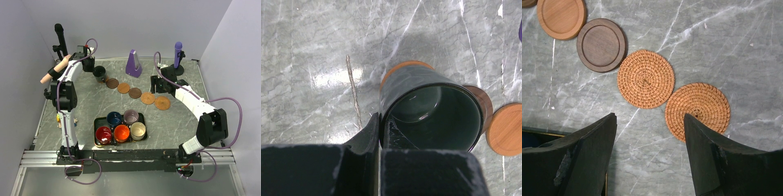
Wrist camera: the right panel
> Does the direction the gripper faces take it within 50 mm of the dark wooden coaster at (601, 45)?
no
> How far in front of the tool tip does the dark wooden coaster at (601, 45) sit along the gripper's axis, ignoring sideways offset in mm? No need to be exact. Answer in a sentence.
Ignoring sideways offset, the dark wooden coaster at (601, 45) is ahead of the fingertips along the approach axis by 160 mm.
